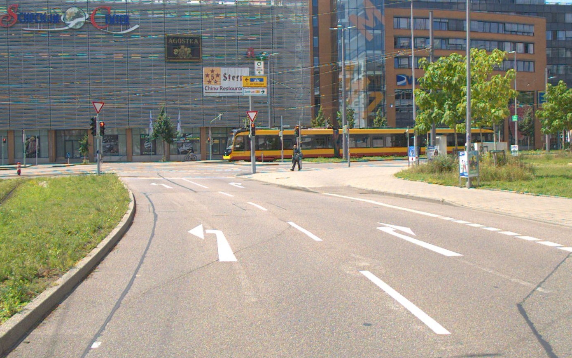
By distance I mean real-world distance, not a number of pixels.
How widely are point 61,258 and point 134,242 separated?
2.88 meters

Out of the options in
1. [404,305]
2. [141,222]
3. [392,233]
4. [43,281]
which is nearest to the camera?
[404,305]

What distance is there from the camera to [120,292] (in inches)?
293

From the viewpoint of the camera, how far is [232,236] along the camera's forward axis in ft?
40.5

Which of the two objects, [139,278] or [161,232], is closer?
[139,278]

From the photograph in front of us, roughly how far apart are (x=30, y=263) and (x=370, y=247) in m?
5.30

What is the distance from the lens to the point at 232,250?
34.6 ft

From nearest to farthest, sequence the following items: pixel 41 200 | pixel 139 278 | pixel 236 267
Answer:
1. pixel 139 278
2. pixel 236 267
3. pixel 41 200

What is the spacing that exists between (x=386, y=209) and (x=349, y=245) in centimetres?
707

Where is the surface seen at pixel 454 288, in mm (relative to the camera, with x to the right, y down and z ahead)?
(1878, 1159, 7465)

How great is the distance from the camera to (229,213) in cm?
1687

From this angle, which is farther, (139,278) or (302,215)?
(302,215)

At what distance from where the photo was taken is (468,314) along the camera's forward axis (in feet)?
20.9

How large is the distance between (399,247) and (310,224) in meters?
3.84

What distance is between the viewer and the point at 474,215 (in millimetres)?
16123

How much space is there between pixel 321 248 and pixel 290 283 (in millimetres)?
2959

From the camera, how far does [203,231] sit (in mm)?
12985

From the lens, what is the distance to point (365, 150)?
76805mm

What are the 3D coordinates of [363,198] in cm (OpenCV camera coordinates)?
(261, 61, 2256)

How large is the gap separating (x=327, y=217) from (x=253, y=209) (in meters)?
2.87

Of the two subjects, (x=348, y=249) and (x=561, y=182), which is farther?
(x=561, y=182)

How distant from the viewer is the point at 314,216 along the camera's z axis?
1609cm

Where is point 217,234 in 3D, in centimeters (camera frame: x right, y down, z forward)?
(-130, 99, 1262)
